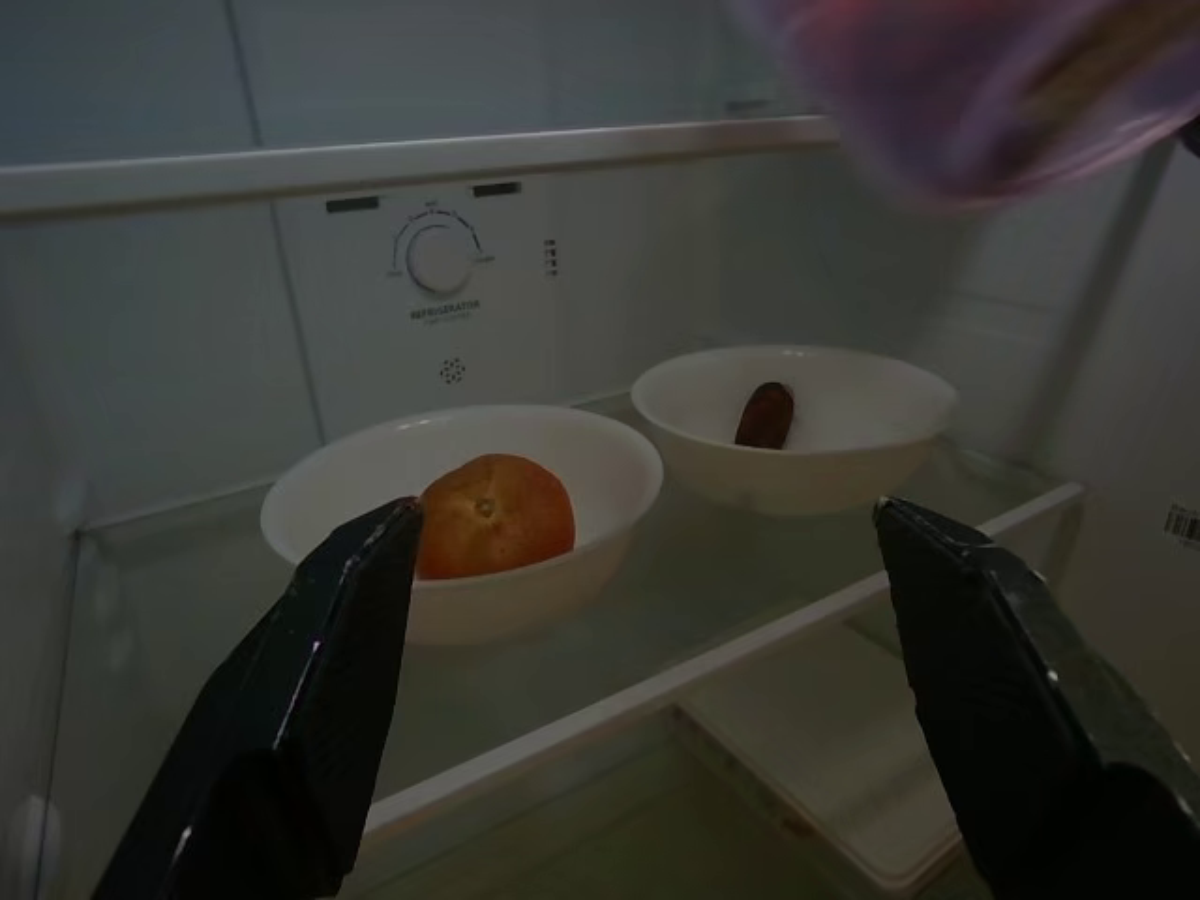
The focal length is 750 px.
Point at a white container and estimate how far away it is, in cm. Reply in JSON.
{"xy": [872, 413], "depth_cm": 41.0}
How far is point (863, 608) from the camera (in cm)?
30.9
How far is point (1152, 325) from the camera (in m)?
0.34
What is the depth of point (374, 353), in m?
0.46
